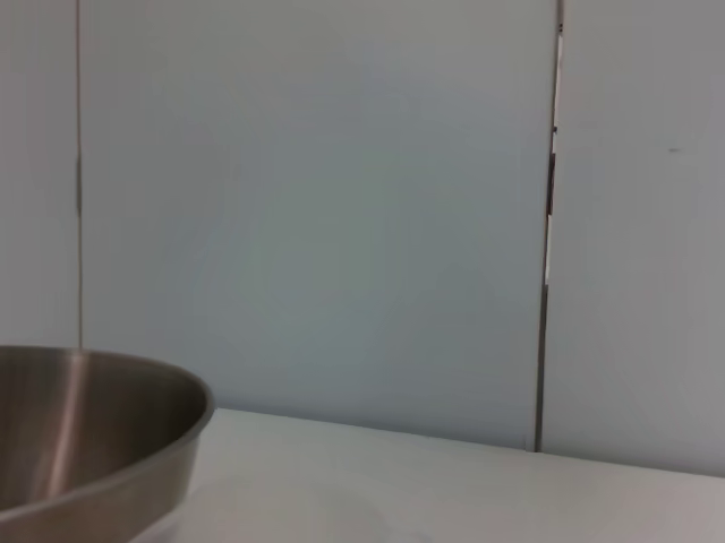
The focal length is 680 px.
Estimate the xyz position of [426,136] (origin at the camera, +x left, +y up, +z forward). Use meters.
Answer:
(-0.041, 0.100, 0.501)

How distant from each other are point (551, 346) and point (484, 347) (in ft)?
0.155

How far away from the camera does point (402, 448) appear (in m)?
0.484

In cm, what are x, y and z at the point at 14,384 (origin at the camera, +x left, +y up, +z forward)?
(16.6, -5.2, 32.2)

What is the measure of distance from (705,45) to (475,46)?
0.146 meters

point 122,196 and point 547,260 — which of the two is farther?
point 122,196

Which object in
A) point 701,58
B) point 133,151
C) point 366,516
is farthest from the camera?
point 133,151

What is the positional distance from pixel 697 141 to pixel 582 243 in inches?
3.71

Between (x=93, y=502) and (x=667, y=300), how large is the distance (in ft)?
1.279

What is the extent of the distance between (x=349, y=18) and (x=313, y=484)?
33.3 cm

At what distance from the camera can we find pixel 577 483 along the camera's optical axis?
43.3 cm

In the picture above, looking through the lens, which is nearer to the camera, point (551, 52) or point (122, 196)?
point (551, 52)

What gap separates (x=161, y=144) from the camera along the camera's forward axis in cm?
58.3

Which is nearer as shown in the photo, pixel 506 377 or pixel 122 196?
pixel 506 377

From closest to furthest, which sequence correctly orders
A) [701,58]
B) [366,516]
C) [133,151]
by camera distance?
1. [366,516]
2. [701,58]
3. [133,151]

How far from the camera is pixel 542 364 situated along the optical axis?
0.487 m

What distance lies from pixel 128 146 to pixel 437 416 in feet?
1.140

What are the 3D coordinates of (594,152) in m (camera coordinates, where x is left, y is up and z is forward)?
(-0.150, 0.081, 0.463)

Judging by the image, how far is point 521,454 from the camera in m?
0.484

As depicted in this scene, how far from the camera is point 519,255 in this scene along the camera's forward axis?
0.486 metres

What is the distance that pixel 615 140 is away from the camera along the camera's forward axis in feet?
1.501

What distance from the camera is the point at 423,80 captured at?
0.498m

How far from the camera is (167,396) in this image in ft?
0.969
